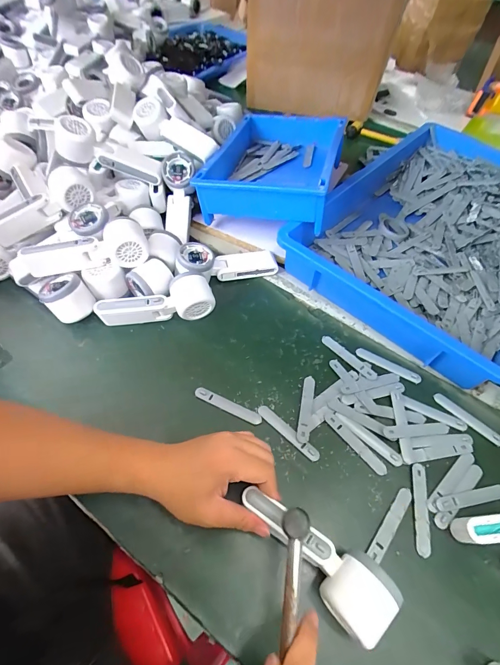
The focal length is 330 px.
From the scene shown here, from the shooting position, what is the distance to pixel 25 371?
0.45 m

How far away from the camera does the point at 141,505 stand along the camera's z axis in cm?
36.9

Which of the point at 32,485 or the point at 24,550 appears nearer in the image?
the point at 32,485

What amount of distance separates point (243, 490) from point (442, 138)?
86.2cm

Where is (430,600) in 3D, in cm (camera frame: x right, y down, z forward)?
(18.3, 27.3, 32.5)

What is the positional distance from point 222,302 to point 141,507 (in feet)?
1.06

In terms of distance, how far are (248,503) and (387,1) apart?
1.01 metres

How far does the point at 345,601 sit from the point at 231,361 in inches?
11.77

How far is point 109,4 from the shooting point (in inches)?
41.73

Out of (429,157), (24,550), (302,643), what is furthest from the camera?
(429,157)

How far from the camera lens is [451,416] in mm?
437

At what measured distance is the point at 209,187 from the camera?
538 mm

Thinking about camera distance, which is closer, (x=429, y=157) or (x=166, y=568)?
(x=166, y=568)

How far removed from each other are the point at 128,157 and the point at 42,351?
0.36m

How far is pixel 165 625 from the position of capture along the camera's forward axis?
0.47 m

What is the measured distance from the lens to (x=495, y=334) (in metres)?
0.48

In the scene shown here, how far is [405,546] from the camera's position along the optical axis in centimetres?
35.1

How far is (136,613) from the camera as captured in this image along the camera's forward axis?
46.1 centimetres

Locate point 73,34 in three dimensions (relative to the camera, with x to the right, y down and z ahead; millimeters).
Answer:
(-497, -842, 945)

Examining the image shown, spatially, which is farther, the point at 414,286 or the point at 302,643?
the point at 414,286

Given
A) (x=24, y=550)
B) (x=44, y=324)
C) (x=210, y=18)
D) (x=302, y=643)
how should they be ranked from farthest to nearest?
(x=210, y=18) > (x=44, y=324) > (x=24, y=550) > (x=302, y=643)

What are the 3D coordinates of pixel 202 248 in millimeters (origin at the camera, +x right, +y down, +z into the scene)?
(-78, -138, 543)

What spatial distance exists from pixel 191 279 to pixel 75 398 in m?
0.23
